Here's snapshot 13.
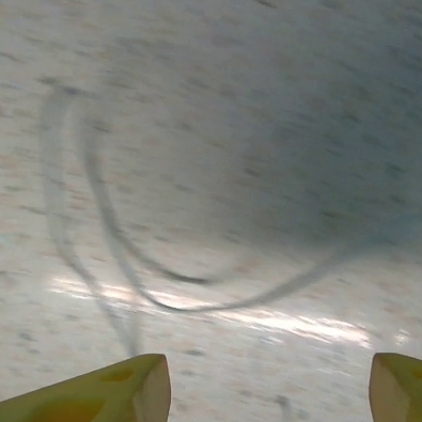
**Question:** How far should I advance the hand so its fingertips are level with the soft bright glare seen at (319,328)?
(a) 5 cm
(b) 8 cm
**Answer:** a

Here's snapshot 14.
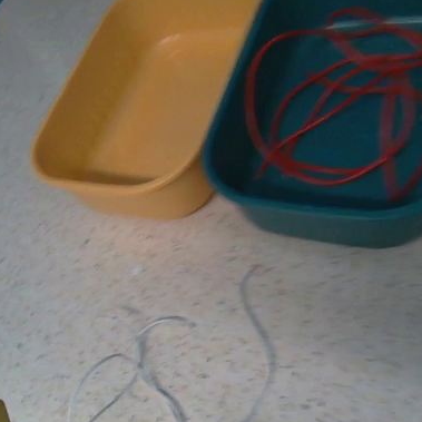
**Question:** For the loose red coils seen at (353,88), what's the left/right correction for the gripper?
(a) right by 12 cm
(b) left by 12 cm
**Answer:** a

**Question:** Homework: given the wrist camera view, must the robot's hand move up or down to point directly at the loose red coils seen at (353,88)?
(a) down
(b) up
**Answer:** b

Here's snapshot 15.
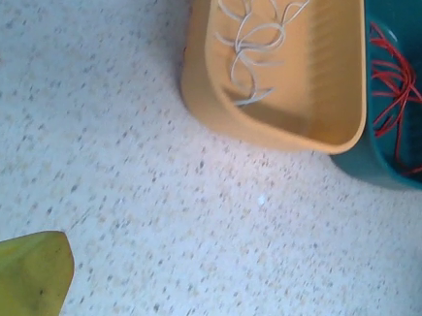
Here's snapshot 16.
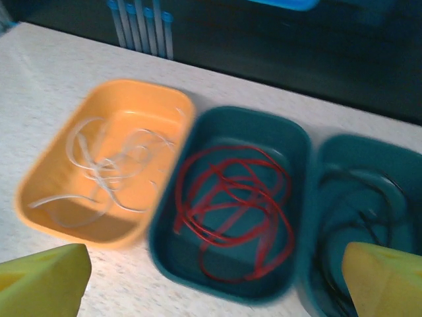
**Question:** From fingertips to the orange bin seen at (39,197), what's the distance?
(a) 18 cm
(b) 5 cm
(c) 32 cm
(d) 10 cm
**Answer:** c

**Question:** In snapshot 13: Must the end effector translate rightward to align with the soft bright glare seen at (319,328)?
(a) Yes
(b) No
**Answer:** a

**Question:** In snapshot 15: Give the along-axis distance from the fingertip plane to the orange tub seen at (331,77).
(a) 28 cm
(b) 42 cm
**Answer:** a

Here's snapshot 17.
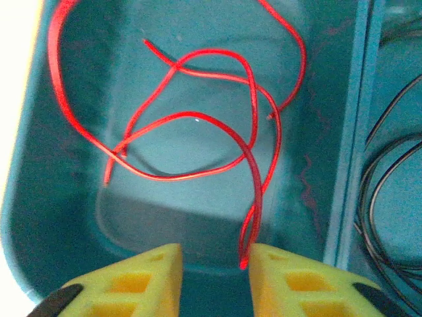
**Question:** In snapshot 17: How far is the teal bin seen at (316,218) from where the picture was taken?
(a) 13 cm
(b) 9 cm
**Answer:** a

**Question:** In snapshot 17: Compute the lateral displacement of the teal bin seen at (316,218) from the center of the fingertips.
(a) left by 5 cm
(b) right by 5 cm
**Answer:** b

